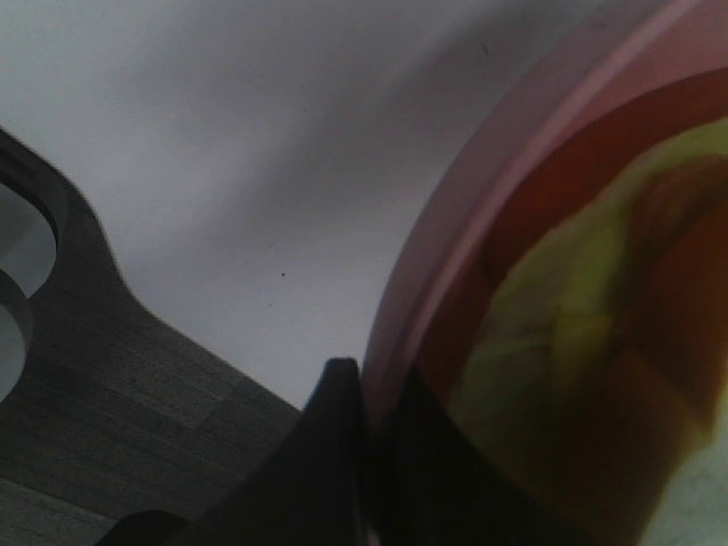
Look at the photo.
3D distance between the surface at (315, 299) and the surface at (164, 449): 106.4 centimetres
the surface at (164, 449) camera depth: 115.4 centimetres
nearer to lens (the surface at (72, 102) / the surface at (377, 139)): the surface at (72, 102)
farthest of the surface at (14, 82) and the surface at (640, 157): the surface at (14, 82)
